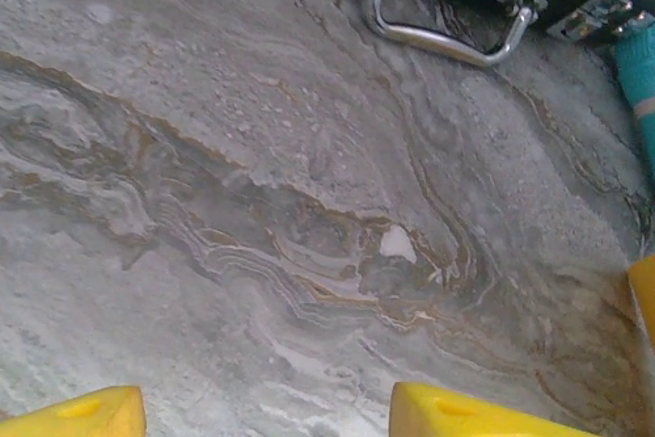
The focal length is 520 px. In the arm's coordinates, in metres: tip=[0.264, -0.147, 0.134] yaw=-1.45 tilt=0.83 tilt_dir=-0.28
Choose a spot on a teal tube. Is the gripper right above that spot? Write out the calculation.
Teal tube: at (642, 55)
Where the gripper would land: (144, 394)
Gap right in the picture ≈ 0.307 m
Gap up in the picture ≈ 0.208 m
Picture right, in the arm's axes = (cos(yaw), sin(yaw)) = (cos(-1.45), sin(-1.45)) = (0.121, -0.993)
Picture up, in the arm's axes = (-sin(yaw), cos(yaw)) = (0.993, 0.121)
Move = gap right × picture right + gap up × picture up = 0.307 × (0.121, -0.993) + 0.208 × (0.993, 0.121) = (0.244, -0.280) m
Goal = tip + move = (0.264, -0.147) + (0.244, -0.280) = (0.508, -0.427) m
Length of the move = √(0.244² + (-0.280)²) = 0.371 m
Lined up (within 0.02 m)? 0.371 ≥ 0.02, so no
